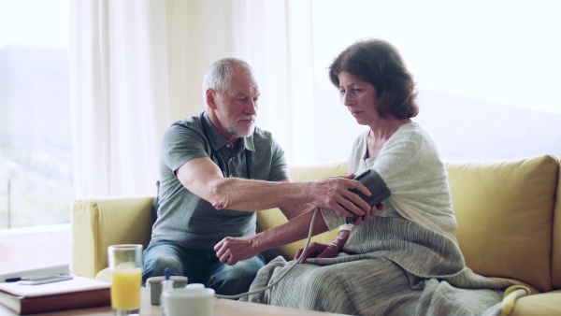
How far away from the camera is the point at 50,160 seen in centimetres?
321

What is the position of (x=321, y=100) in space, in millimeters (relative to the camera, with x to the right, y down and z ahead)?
(222, -314, 3236)

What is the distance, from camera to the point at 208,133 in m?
2.21

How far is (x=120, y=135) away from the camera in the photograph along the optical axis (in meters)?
3.35

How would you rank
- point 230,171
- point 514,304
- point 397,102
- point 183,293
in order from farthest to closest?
1. point 230,171
2. point 397,102
3. point 514,304
4. point 183,293

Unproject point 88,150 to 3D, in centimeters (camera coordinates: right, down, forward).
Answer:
(-103, -4, 319)

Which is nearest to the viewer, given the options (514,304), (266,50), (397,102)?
(514,304)

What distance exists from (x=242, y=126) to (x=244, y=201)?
1.41 feet

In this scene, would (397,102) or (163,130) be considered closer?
(397,102)

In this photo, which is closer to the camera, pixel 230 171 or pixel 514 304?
pixel 514 304

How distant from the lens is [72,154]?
3.20 m

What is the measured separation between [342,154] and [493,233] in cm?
129

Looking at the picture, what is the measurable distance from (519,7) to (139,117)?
208 centimetres

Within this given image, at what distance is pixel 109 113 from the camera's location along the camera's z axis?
3268 millimetres

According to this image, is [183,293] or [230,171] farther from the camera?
[230,171]

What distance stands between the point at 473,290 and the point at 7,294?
3.90 ft

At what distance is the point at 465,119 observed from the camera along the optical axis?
2719mm

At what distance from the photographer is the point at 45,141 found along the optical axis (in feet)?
10.5

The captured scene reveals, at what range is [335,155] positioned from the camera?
3.15 meters

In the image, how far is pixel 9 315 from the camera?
130cm

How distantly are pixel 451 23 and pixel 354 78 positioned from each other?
1102mm

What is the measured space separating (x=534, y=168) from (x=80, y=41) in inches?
93.9

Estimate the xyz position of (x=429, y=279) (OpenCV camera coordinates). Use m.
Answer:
(0.40, 0.32, 1.59)
